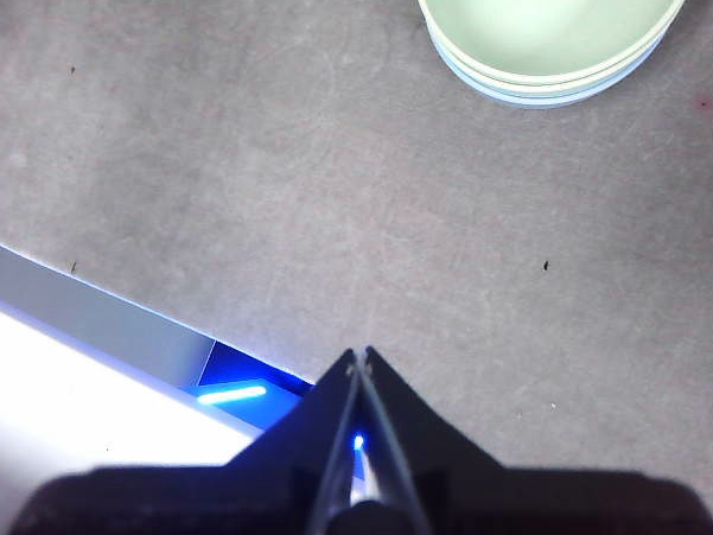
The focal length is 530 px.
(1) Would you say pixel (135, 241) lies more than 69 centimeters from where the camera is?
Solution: No.
